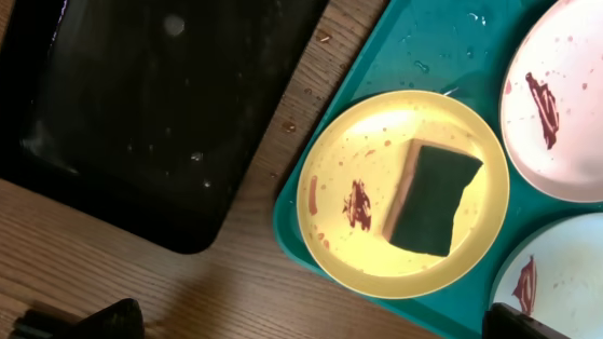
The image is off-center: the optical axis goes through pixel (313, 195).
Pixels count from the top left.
Camera-frame coordinates of the sponge (x right, y down, z forward), in m?
(0.104, -0.019, 0.287)
